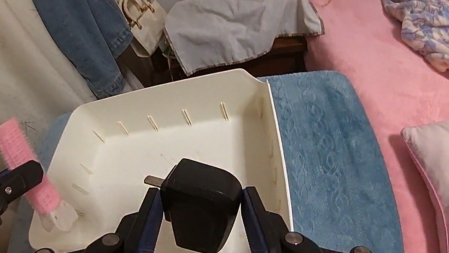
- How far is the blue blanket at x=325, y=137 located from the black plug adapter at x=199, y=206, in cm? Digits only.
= 25.4
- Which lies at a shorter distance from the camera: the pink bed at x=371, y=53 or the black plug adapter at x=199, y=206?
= black plug adapter
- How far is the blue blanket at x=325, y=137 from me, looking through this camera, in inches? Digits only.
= 11.6
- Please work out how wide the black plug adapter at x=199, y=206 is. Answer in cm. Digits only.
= 3.9
